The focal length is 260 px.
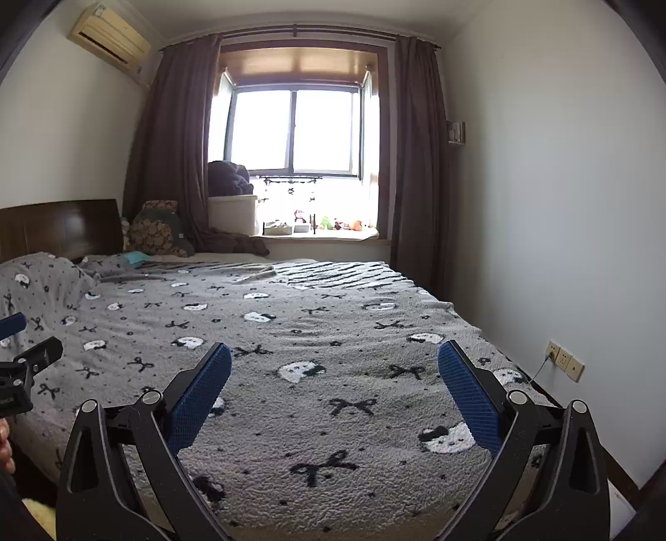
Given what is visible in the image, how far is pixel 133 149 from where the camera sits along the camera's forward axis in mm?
1462

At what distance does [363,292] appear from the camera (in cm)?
97.3

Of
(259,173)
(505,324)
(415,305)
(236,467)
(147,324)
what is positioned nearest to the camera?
(236,467)

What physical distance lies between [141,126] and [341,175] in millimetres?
2006

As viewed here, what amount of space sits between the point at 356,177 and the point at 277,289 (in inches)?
75.22

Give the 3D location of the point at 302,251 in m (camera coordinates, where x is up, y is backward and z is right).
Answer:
(0.161, -1.902, -0.219)

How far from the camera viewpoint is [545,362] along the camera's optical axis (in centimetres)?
90.5

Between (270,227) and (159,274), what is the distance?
102.4 cm

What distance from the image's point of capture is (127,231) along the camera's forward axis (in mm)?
1492

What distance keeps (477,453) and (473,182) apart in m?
1.78

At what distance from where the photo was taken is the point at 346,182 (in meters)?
2.54

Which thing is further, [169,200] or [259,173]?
[259,173]

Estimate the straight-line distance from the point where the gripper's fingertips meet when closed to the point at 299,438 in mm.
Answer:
294

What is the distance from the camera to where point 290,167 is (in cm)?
241.9

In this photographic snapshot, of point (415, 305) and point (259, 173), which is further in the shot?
point (259, 173)

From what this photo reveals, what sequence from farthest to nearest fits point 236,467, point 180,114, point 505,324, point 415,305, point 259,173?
point 259,173, point 180,114, point 505,324, point 415,305, point 236,467

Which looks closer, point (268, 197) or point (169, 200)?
point (169, 200)

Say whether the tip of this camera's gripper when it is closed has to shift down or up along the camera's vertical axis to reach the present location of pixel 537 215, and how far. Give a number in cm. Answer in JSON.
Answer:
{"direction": "up", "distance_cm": 34.4}

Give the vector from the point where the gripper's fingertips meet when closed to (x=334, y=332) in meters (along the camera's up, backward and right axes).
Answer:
(-0.123, -0.557, 0.005)

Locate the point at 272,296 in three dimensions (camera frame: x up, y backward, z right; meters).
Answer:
(-0.085, -0.927, -0.220)

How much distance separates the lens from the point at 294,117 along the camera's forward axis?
231.7cm

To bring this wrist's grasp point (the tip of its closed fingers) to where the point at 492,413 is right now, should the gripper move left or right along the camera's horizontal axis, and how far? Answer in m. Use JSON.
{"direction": "right", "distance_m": 0.052}

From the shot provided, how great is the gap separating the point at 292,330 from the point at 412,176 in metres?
1.52

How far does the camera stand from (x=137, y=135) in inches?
56.68

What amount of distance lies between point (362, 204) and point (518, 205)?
5.230ft

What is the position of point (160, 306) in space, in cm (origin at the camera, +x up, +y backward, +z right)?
(-12.0, -78.6, -63.2)

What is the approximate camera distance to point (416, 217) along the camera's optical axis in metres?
1.77
